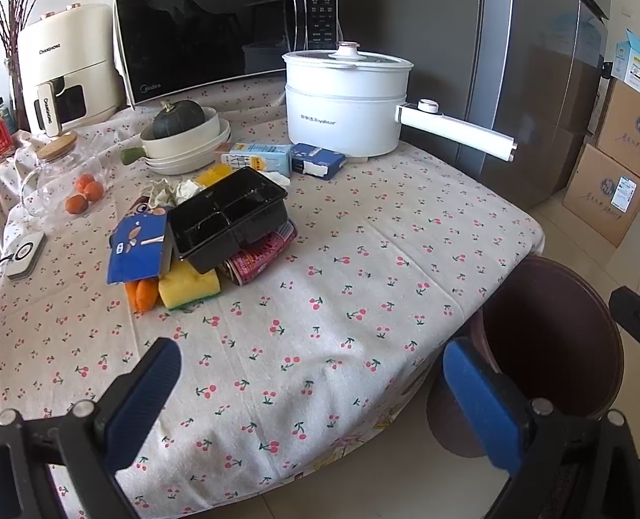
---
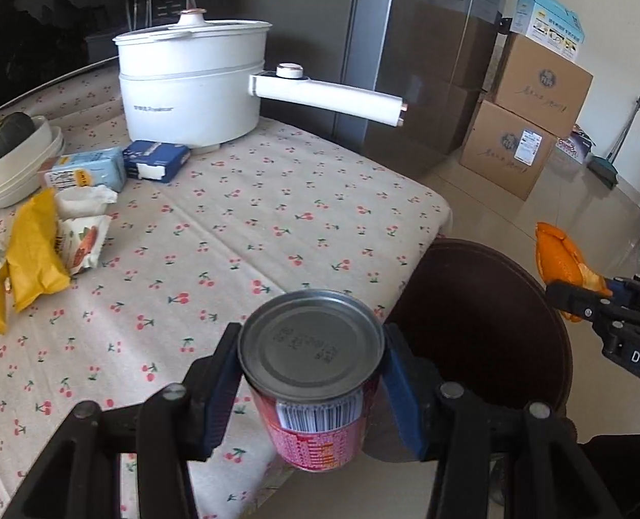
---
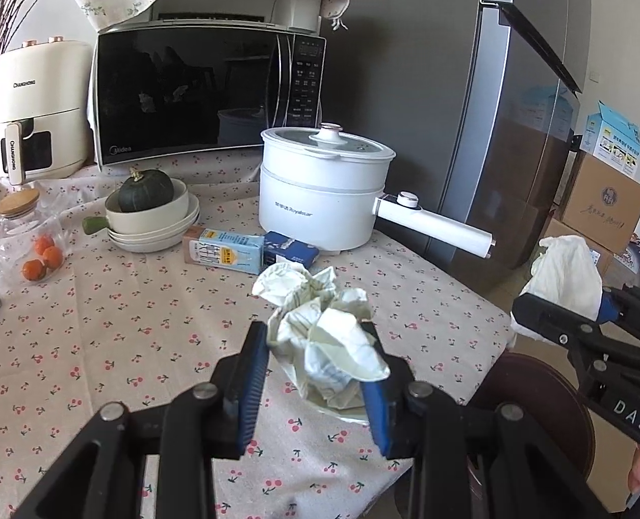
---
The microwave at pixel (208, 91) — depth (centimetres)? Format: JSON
{"result_cm": 48.1}

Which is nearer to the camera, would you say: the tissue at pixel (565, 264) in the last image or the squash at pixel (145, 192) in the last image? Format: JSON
{"result": "tissue"}

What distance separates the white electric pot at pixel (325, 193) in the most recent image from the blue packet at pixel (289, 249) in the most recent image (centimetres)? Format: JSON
{"result_cm": 10.1}

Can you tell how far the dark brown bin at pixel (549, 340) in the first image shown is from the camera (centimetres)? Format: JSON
{"result_cm": 41.7}

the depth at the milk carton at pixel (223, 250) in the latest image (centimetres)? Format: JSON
{"result_cm": 42.5}

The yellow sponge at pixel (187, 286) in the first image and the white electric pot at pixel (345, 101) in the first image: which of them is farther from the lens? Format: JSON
{"result": "white electric pot"}

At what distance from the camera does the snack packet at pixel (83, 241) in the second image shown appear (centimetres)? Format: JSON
{"result_cm": 23.2}

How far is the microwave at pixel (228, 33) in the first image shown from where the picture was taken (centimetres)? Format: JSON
{"result_cm": 46.6}

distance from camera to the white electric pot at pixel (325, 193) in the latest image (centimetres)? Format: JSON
{"result_cm": 45.9}

